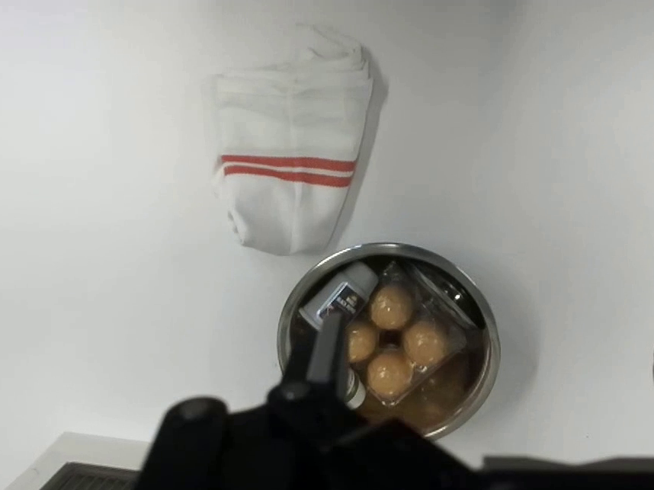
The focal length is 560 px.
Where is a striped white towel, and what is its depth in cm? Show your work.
Position in the image: (292, 105)
Endpoints: (292, 253), (294, 60)
Apparent size = √((294 - 292)² + (253 - 60)²) = 193 px
True size ≈ 18.2 cm
Depth = focal length · true size / apparent size = 560 · 18.2 / 193 = 52.8 cm
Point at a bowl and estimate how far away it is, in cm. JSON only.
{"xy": [448, 397], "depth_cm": 52.9}
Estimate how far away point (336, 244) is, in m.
0.560
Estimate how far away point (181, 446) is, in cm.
9.8
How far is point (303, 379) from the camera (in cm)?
12.7
